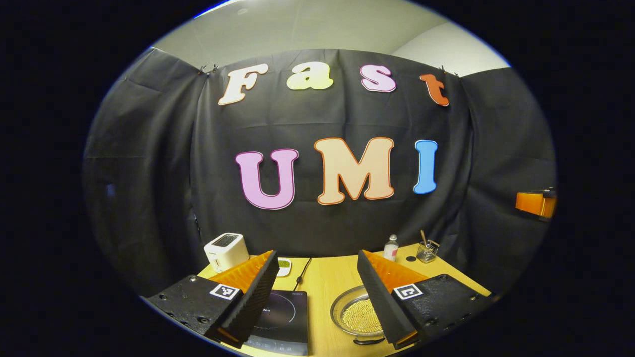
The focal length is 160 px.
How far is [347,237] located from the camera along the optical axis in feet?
2.27

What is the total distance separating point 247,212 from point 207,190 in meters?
0.27

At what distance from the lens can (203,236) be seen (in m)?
0.72

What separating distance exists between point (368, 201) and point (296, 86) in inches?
27.97

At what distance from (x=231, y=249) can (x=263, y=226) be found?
20.4cm

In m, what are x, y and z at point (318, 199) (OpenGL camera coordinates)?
(0.002, -0.104, -0.682)

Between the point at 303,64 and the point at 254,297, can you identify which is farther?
the point at 303,64

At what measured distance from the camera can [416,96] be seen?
2.079 ft

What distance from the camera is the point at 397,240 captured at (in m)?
0.69

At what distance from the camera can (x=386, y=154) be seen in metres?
0.66

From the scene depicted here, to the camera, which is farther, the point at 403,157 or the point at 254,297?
the point at 403,157

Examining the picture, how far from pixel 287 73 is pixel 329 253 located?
1.07 m

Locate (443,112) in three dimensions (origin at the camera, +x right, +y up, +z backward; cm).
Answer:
(72.2, 44.0, -63.1)

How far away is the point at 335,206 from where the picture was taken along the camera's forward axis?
26.97 inches

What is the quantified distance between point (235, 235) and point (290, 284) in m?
0.39

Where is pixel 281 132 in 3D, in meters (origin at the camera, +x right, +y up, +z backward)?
(-0.159, 0.233, -0.679)

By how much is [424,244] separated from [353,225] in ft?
1.25

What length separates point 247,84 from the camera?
68.3 cm

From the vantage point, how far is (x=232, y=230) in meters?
0.71

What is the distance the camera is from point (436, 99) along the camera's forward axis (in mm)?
618

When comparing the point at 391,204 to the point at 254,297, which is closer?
the point at 254,297
